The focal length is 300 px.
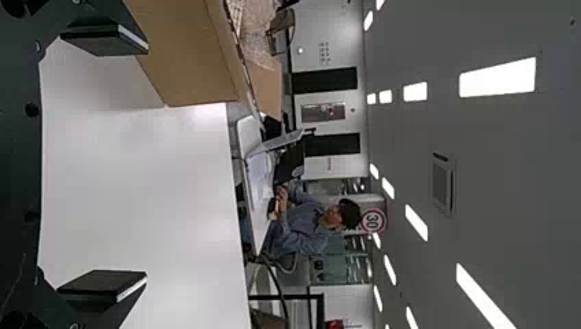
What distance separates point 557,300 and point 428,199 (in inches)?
90.32

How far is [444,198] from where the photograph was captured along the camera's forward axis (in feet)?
12.432

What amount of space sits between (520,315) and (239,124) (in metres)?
2.846

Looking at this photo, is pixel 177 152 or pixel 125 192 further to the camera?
pixel 177 152

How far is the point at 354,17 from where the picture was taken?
25.674 ft

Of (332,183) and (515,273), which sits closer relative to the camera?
(515,273)

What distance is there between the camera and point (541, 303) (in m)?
2.198

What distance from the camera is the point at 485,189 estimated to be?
2.880 metres

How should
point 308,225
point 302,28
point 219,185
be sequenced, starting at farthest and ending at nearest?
point 302,28
point 308,225
point 219,185

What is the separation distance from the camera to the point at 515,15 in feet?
7.813

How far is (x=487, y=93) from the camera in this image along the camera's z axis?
279.0 cm

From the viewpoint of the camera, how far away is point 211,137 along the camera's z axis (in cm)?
57.7

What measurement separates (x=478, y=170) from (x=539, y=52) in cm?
122.9

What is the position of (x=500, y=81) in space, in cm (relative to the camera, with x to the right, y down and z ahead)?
(184.8, -71.9, 259.0)

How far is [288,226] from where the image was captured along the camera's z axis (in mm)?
2038

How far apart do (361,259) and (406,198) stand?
356.1 centimetres

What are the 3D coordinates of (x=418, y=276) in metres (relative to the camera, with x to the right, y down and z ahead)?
(2.063, 1.835, 4.773)

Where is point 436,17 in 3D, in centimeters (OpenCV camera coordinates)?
(189.3, -190.4, 383.4)

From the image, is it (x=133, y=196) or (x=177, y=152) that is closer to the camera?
(x=133, y=196)

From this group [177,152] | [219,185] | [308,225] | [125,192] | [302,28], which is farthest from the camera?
[302,28]

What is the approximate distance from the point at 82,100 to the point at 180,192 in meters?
0.196

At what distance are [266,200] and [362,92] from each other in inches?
275.62

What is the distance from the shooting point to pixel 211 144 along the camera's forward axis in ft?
1.887
